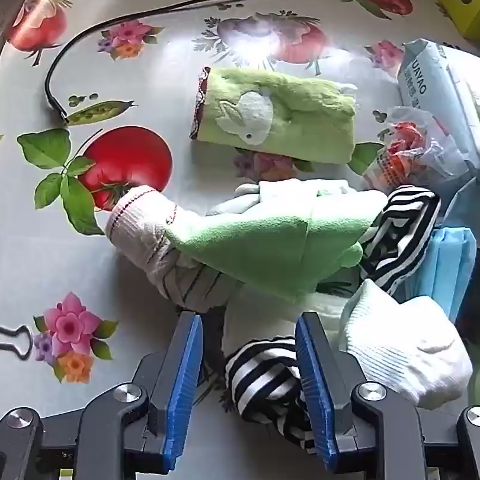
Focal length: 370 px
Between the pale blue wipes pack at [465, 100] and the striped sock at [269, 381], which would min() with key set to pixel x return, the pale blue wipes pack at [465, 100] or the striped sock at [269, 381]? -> the striped sock
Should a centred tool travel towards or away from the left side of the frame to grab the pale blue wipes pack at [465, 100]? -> away from
